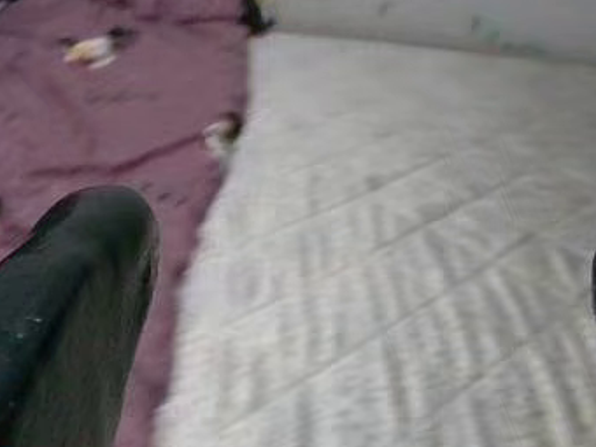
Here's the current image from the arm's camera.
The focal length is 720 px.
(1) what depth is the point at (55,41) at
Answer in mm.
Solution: About 1065 mm
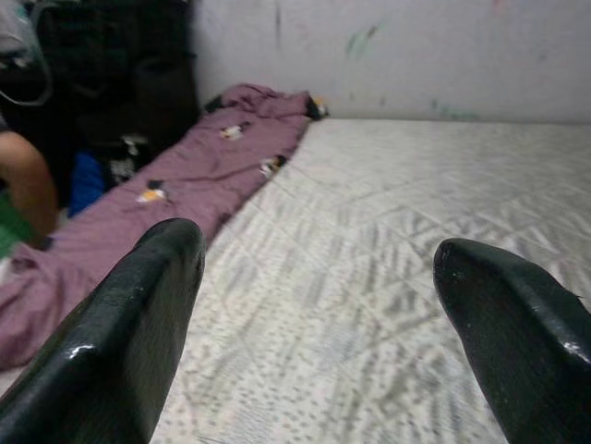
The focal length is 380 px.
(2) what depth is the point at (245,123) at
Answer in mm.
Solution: About 1321 mm
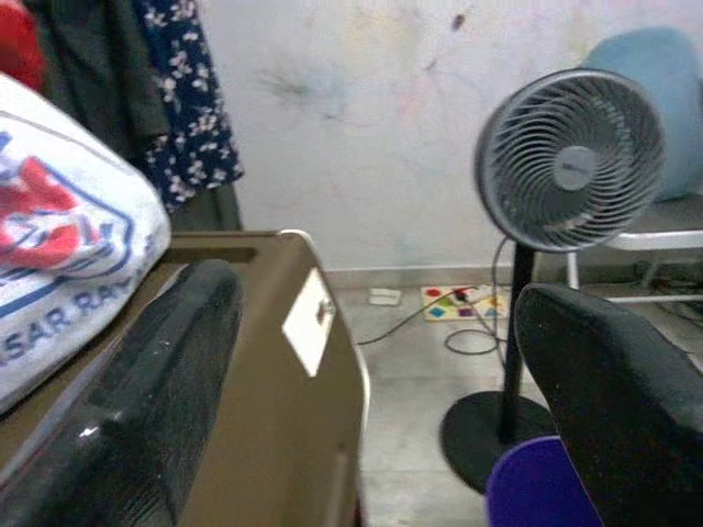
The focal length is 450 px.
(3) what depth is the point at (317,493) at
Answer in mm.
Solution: About 316 mm
